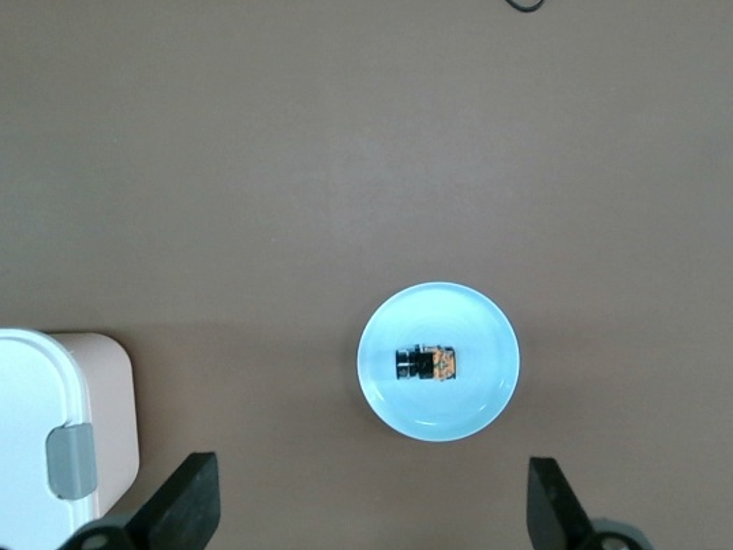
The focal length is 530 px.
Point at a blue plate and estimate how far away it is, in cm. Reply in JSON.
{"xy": [451, 315], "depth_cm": 61.3}
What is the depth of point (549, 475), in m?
0.133
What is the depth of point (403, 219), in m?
0.611
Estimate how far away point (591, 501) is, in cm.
63.8
